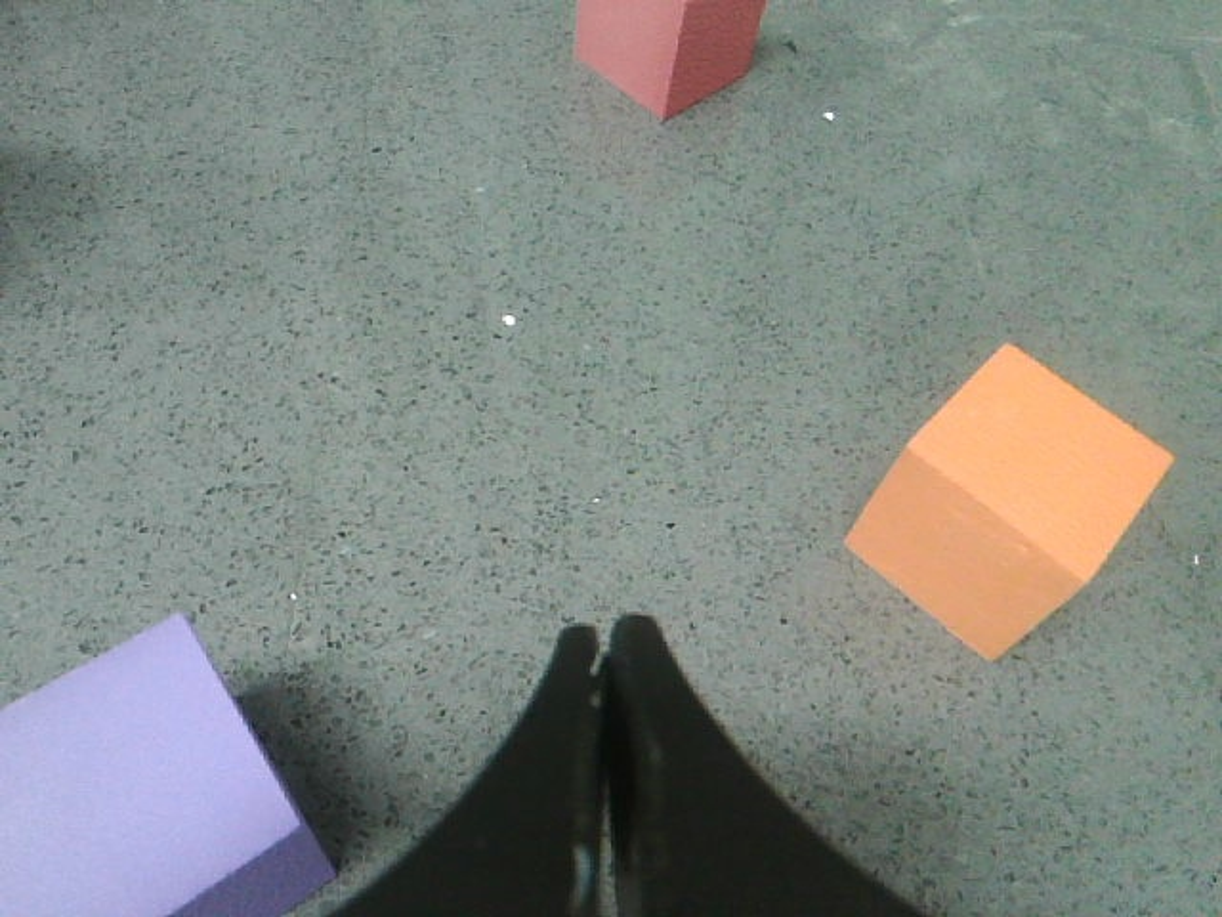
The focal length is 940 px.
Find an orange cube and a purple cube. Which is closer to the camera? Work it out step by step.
Orange cube: at (1007, 501), depth: about 26.7 cm
Purple cube: at (146, 807), depth: about 19.8 cm
Compare the depths: 19.8 < 26.7
Closer: purple cube
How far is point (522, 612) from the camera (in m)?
0.297
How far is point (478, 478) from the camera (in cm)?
32.2
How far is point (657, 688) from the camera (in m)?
0.095
